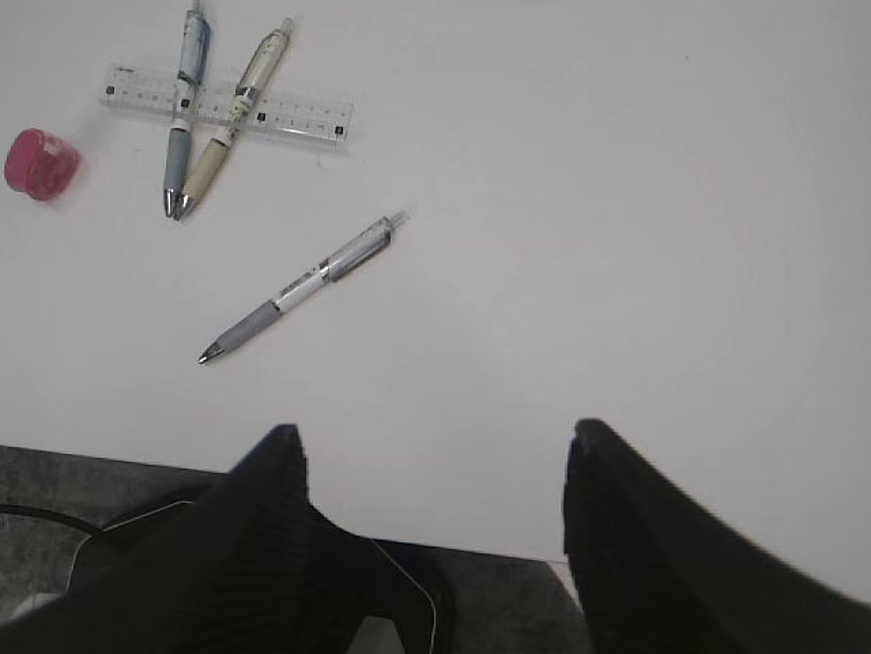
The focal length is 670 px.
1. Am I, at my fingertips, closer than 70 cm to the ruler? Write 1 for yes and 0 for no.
1
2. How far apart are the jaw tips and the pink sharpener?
38.4 cm
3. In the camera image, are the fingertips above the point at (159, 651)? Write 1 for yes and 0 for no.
1
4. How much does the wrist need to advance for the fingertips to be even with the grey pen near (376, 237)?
27.9 cm
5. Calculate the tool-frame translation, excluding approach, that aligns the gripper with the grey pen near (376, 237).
2.8 cm to the left / 5.7 cm down
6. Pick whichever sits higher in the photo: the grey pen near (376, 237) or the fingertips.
the grey pen near (376, 237)
